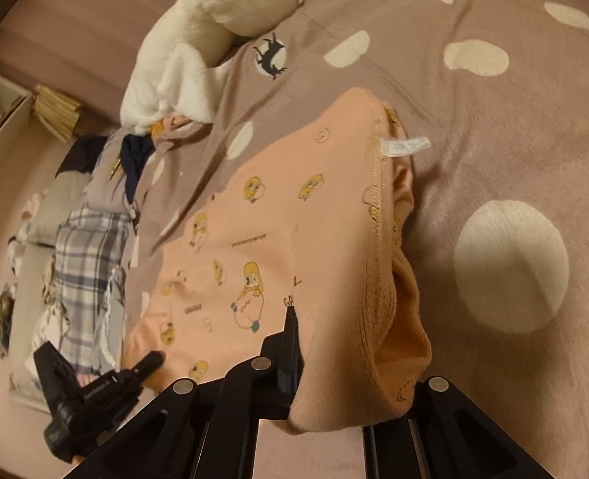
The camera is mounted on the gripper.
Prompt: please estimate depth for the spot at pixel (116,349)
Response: about 51.0 centimeters

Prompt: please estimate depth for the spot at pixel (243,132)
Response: about 34.8 centimeters

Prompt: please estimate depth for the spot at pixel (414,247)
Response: about 13.3 centimeters

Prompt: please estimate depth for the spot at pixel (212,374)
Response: about 18.7 centimeters

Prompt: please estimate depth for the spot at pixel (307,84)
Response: about 28.5 centimeters

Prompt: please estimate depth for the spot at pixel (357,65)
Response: about 23.4 centimeters

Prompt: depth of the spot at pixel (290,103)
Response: about 29.4 centimeters

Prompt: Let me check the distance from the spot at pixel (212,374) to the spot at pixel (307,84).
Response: about 33.8 centimeters

